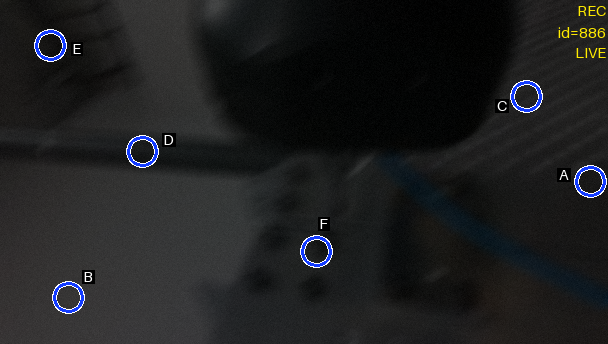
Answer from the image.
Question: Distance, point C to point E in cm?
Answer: roughly 197.4cm

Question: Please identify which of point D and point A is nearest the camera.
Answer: That's point A.

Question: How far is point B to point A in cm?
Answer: That's roughly 121.7cm.

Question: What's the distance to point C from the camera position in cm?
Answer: I'd estimate 34.2cm.

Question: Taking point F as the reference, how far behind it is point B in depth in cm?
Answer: My estimate is 89.6cm.

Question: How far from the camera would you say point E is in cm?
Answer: Approximately 179.7cm.

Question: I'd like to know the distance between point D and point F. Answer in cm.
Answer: It comes to 23.0cm.

